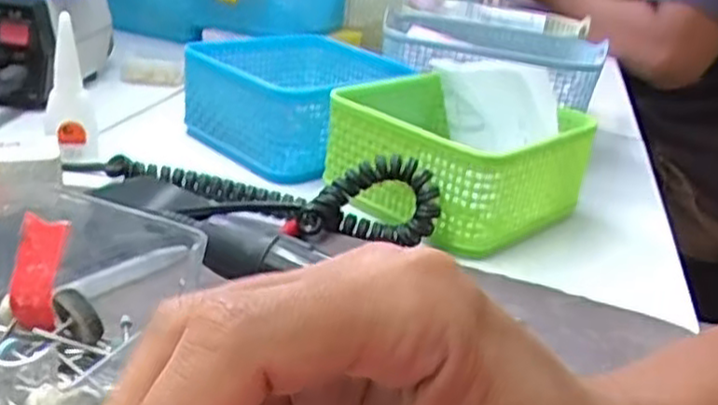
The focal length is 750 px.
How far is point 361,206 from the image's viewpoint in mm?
461

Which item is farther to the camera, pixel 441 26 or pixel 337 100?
pixel 441 26

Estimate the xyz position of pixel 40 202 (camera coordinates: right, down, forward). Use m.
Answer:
(-0.187, 0.000, 0.438)

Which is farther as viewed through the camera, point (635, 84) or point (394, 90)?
point (635, 84)

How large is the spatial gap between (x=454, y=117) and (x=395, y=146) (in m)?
0.124

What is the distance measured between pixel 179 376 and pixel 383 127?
1.038 feet

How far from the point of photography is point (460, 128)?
0.544 m

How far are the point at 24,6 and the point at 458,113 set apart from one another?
312mm

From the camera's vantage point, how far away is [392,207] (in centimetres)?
44.7

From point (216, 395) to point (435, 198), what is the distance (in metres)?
0.297

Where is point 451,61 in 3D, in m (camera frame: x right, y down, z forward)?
(0.065, -0.100, 0.527)

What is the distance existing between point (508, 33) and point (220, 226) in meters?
0.362

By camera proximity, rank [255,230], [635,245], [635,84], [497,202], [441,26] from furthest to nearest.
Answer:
[635,84] > [441,26] > [635,245] > [497,202] > [255,230]

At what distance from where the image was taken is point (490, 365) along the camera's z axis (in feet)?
0.494

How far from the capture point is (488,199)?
0.414 m

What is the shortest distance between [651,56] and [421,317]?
108.0 centimetres

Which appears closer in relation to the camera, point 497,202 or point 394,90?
point 497,202

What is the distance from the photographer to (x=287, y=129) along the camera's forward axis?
0.479 m

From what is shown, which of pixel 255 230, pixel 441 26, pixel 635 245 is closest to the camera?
pixel 255 230

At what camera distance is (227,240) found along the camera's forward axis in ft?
1.113

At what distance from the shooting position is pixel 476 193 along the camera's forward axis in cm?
41.0

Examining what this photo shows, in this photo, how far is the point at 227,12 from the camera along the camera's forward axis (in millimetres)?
731

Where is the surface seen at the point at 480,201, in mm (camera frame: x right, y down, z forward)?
(67, -1, 413)
